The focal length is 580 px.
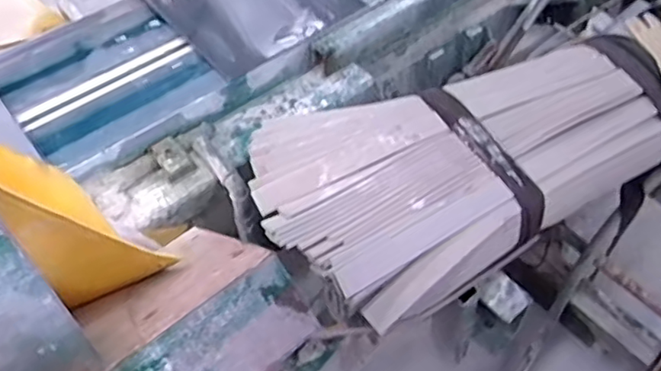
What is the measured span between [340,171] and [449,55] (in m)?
0.563

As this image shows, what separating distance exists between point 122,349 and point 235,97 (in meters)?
0.575

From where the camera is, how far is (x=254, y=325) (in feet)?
1.633

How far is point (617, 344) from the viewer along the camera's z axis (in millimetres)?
1225

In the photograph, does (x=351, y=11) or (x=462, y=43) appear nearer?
(x=351, y=11)

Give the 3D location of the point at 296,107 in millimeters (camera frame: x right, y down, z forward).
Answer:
(-58, -134, 1005)

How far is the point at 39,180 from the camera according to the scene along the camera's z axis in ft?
1.871

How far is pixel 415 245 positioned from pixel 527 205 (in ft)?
0.603

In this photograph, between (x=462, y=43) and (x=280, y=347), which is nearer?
(x=280, y=347)

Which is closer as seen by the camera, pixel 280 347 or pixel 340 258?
pixel 280 347

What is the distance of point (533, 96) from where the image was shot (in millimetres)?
1031

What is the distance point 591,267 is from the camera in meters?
1.244

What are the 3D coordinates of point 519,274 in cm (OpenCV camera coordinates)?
(43.3, 20.4, 131.9)

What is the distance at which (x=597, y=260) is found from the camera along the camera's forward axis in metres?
1.197

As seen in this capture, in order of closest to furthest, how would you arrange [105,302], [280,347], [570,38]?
[280,347]
[105,302]
[570,38]

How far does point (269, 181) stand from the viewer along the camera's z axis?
82.6 centimetres

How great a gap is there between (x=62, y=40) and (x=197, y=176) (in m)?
0.348

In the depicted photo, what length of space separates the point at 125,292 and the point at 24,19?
70.3 cm

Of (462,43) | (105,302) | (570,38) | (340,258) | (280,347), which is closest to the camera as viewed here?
(280,347)

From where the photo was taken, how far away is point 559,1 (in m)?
1.337

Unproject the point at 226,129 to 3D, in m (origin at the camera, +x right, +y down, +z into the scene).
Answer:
(-0.170, -0.093, 0.978)

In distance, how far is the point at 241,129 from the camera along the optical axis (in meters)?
0.980

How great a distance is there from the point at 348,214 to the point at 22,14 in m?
0.732
